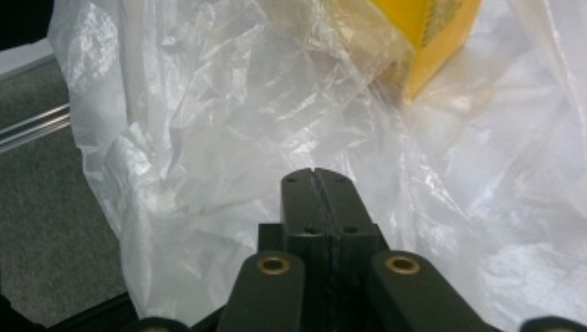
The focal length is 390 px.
Camera-to-pixel column 338, row 309 range?
A) 79 mm
B) 111 mm

A

How far into the scene is pixel column 159, row 98, counting from the camera?
A) 34 mm
B) 140 mm
C) 69 mm
D) 281 mm

B

Quick one: depth of pixel column 315, row 33?
A) 123 mm
B) 64 mm
C) 34 mm
D) 235 mm

A

is the camera less than 2000 mm away from pixel column 11, row 193
A) Yes
B) No

A

Now find how far pixel column 315, row 33 is from pixel column 159, row 98.
A) 191 mm
B) 60 mm
C) 107 mm

B

